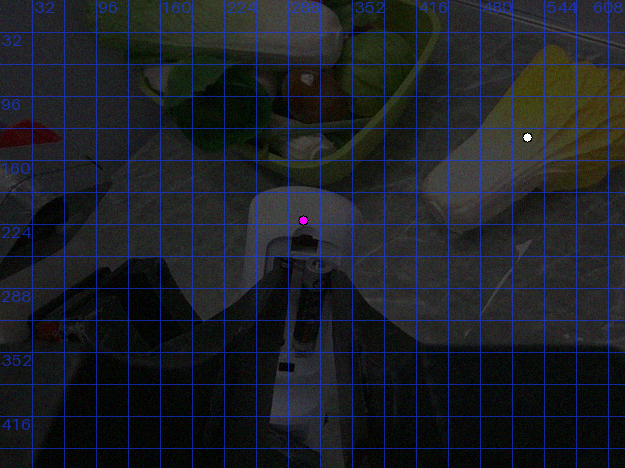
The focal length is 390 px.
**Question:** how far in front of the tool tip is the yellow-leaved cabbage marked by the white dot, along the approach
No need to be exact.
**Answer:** 21 centimetres.

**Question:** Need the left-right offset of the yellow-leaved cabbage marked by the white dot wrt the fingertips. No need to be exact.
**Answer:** 19 centimetres right.

